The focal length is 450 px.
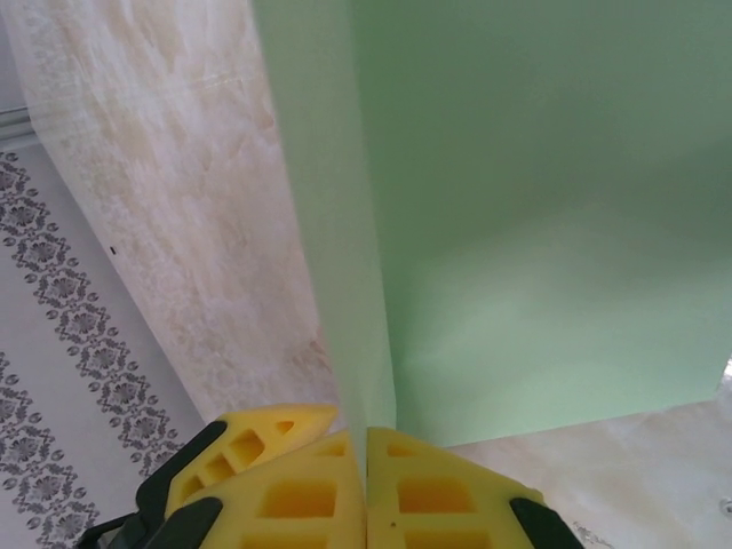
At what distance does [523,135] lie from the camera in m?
0.096

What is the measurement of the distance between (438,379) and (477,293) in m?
0.040

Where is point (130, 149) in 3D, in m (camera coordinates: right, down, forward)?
(-0.166, -0.092, 0.315)

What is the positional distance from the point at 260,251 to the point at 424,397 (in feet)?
0.389

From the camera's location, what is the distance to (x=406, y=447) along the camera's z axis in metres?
0.080

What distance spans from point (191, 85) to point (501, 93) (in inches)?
6.41

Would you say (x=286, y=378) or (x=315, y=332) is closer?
(x=315, y=332)

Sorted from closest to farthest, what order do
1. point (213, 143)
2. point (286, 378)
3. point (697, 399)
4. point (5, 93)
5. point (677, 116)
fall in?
point (677, 116), point (697, 399), point (213, 143), point (286, 378), point (5, 93)

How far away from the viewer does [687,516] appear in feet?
0.361

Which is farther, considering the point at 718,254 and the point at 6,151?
the point at 6,151

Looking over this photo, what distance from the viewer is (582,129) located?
0.087m

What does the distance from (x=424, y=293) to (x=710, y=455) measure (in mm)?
78

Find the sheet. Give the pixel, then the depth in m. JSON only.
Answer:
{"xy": [516, 230], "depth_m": 0.107}

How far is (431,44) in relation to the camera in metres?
0.101

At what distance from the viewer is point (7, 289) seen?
1.894 ft

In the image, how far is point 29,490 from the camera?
0.550 meters

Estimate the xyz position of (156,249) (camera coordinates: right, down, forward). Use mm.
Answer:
(-182, -25, 387)

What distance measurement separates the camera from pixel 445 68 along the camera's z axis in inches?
3.99
